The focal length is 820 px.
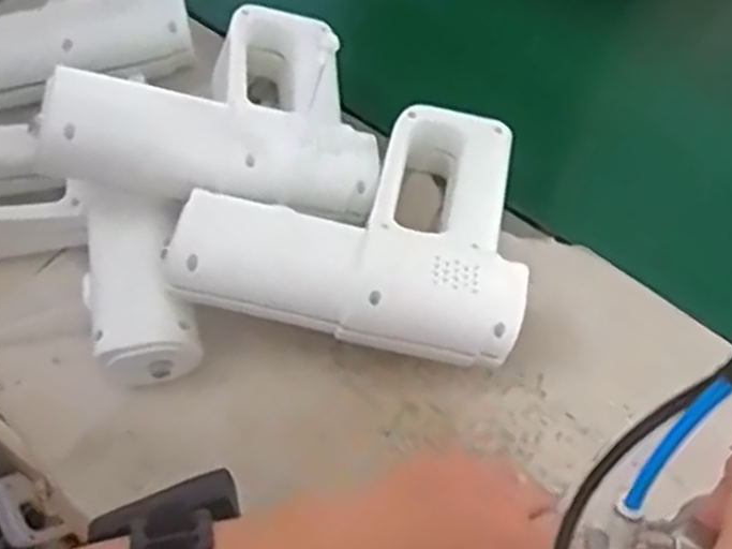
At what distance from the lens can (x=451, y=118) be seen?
57.8cm

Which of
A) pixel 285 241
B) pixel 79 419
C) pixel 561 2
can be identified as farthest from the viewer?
pixel 561 2

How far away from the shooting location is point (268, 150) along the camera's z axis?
513mm

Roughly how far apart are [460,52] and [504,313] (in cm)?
77.3

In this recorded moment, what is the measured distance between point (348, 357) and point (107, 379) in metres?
0.155

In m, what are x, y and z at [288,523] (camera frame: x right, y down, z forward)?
(-0.036, 0.117, 0.383)

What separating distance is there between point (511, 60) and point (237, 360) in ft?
2.496

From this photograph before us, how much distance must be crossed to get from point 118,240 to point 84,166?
0.050m

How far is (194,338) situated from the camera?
50.7 cm

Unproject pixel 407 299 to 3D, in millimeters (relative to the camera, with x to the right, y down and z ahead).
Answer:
(24, 15, 475)

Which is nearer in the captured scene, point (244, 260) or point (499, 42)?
point (244, 260)

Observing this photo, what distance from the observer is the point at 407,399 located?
525 millimetres

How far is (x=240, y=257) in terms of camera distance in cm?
47.1

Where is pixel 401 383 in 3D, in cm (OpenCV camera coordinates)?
(2.3, 7.1, 53.0)

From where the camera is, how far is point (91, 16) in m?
0.618

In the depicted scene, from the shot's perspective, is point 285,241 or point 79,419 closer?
point 285,241

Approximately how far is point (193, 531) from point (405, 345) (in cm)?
18.2

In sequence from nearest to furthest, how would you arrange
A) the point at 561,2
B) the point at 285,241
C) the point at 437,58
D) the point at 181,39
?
the point at 285,241 < the point at 181,39 < the point at 561,2 < the point at 437,58

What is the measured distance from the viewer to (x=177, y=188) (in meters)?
0.505

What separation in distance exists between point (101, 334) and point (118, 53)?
0.243m

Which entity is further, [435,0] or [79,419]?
[435,0]

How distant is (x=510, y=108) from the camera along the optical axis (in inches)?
45.77

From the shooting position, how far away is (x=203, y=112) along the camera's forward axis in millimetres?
506
